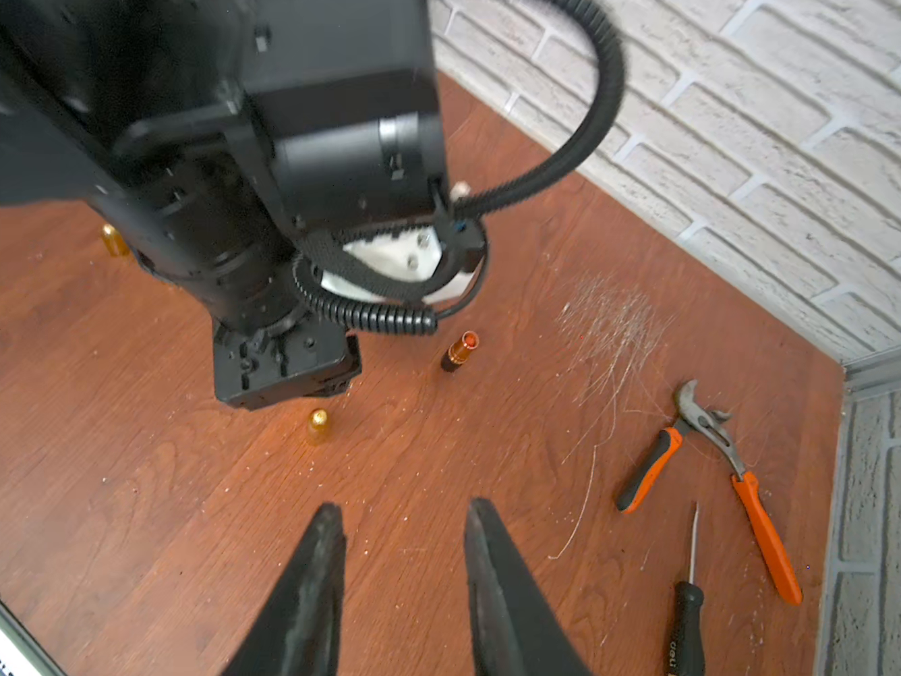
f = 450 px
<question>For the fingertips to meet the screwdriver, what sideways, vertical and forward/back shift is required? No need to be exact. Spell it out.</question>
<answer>twenty-three centimetres to the right / thirty-five centimetres down / fifteen centimetres forward</answer>
